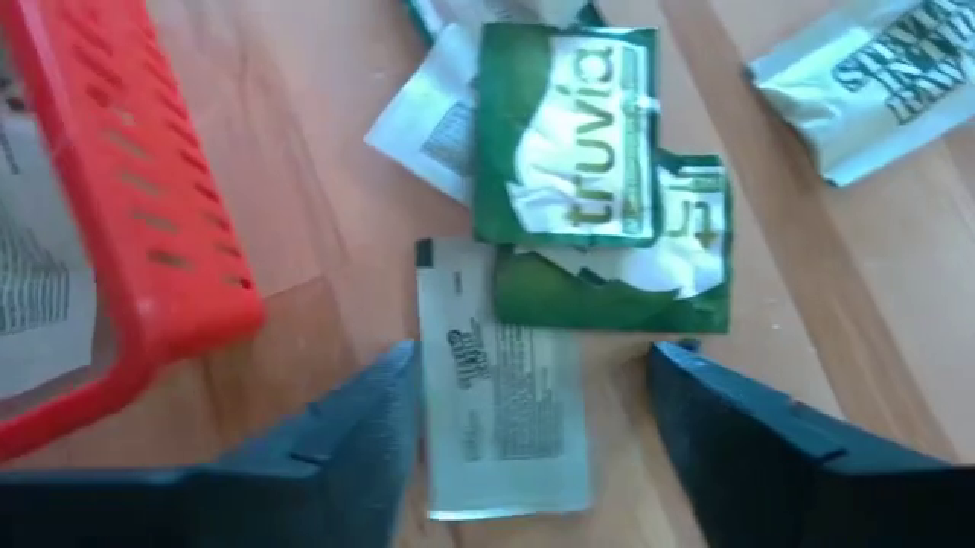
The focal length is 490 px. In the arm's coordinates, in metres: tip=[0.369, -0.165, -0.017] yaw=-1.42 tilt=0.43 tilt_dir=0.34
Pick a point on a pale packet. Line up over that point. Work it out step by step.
Pale packet: pixel (503, 399)
Where the gripper would land: (541, 359)
Offset right in the image ≈ -0.008 m
Offset up in the image ≈ -0.008 m
Image right, in the arm's axes = (cos(yaw), sin(yaw)) = (cos(-1.42), sin(-1.42)) = (0.150, -0.989)
Image up, in the arm's axes = (-sin(yaw), cos(yaw)) = (0.989, 0.150)
Move = offset right × image right + offset up × image up = -0.008 × (0.150, -0.989) + (-0.008) × (0.989, 0.150) = (-0.009, 0.007) m
New position = tip + move = (0.369, -0.165) + (-0.009, 0.007) = (0.360, -0.158) m
Length of the move = √((-0.009)² + 0.007²) = 0.011 m
Lined up already (within 0.02 m)? 0.011 < 0.02, so yes
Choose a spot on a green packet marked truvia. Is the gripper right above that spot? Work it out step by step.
Green packet marked truvia: pixel (567, 136)
Where the gripper would land: (541, 359)
Offset right in the image ≈ 0.005 m
Offset up in the image ≈ 0.045 m
Image right, in the arm's axes = (cos(yaw), sin(yaw)) = (cos(-1.42), sin(-1.42)) = (0.150, -0.989)
Image up, in the arm's axes = (-sin(yaw), cos(yaw)) = (0.989, 0.150)
Move = offset right × image right + offset up × image up = 0.005 × (0.150, -0.989) + 0.045 × (0.989, 0.150) = (0.045, 0.002) m
New position = tip + move = (0.369, -0.165) + (0.045, 0.002) = (0.414, -0.163) m
Length of the move = √(0.045² + 0.002²) = 0.045 m
Lined up (within 0.02 m)? 0.045 ≥ 0.02, so no
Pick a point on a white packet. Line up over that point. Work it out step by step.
White packet: pixel (869, 76)
Where the gripper would land: (541, 359)
Offset right in the image ≈ 0.064 m
Offset up in the image ≈ 0.057 m
Image right, in the arm's axes = (cos(yaw), sin(yaw)) = (cos(-1.42), sin(-1.42)) = (0.150, -0.989)
Image up, in the arm's axes = (-sin(yaw), cos(yaw)) = (0.989, 0.150)
Move = offset right × image right + offset up × image up = 0.064 × (0.150, -0.989) + 0.057 × (0.989, 0.150) = (0.066, -0.055) m
New position = tip + move = (0.369, -0.165) + (0.066, -0.055) = (0.435, -0.220) m
Length of the move = √(0.066² + (-0.055)²) = 0.086 m
Lined up already (within 0.02 m)? 0.086 ≥ 0.02, so no
